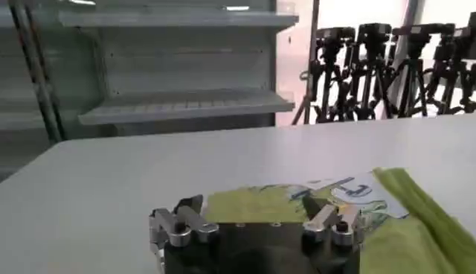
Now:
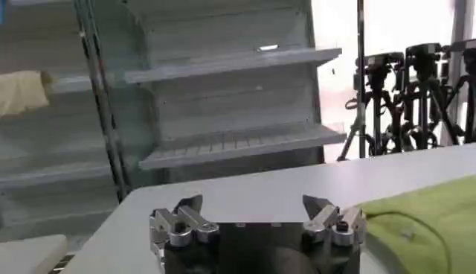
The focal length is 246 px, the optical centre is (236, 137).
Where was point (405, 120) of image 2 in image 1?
[351, 96]
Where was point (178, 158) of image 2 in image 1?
[124, 115]
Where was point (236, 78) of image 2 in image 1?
[193, 35]
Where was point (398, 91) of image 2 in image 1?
[346, 67]
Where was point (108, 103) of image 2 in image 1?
[37, 45]
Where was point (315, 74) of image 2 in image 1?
[274, 41]
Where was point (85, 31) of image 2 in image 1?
out of view
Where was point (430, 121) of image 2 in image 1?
[372, 99]
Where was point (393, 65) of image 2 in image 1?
[345, 40]
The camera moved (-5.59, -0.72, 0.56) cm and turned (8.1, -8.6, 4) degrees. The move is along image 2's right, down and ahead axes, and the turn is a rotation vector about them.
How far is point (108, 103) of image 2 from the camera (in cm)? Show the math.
In image 1: (37, 45)
Lens distortion: small
With the camera's turn undone = (37, 45) rotated by (-8.1, 8.6, -4) degrees = (93, 101)
Parallax in x = 93 - 108 = -15 px
Pixels from centre = 93 - 236 = -143 px
Depth = (focal length * move right - pixels from centre * move ahead) / parallax = (246 * (-5.59) - (-143) * 0.56) / (-15) = (-1375.14 - (-80.08)) / (-15) = -1295.06 / (-15) = 86.3 cm
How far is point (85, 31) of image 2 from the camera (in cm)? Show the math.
In image 1: out of view, so can't triangulate
Depth ~ 84.5 cm
